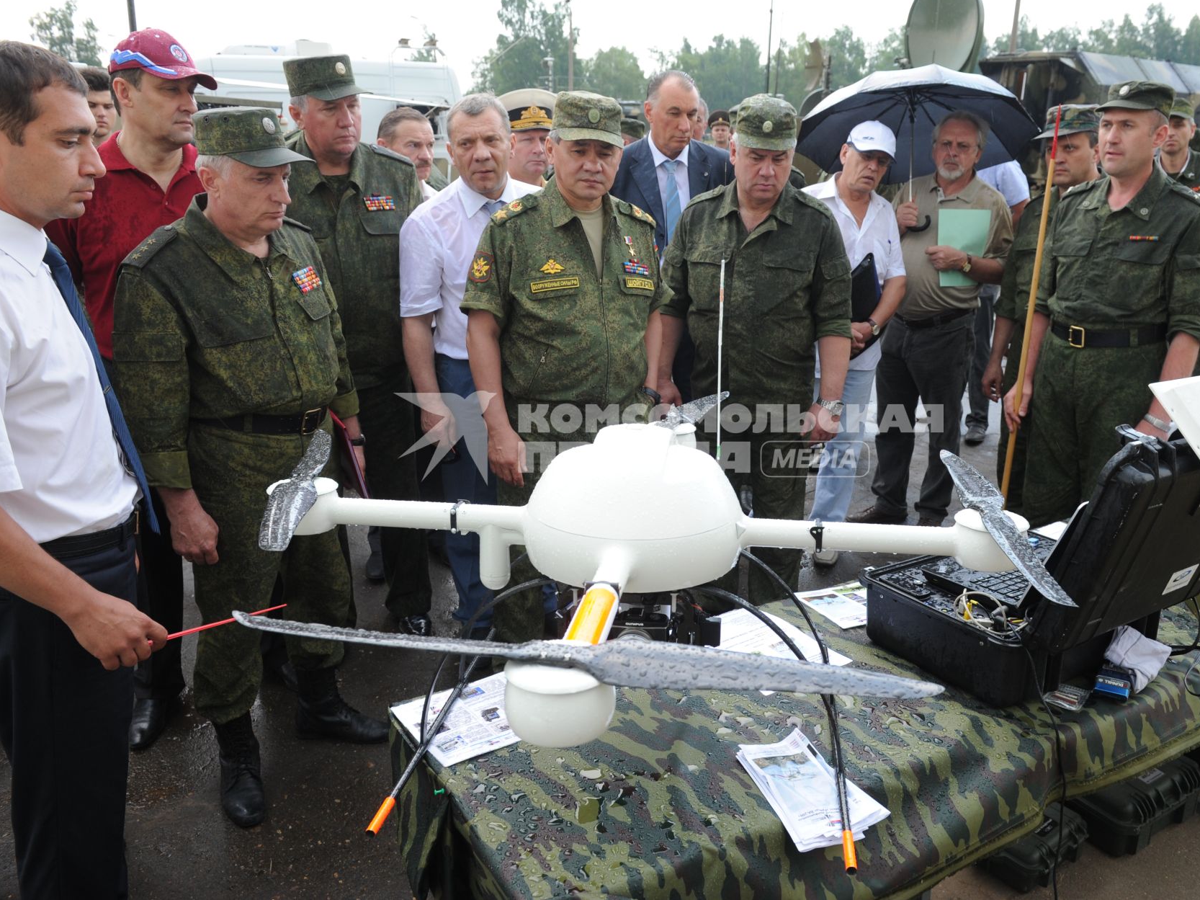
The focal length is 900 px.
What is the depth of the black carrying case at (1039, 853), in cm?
250.4
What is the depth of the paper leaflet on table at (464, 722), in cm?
191.1
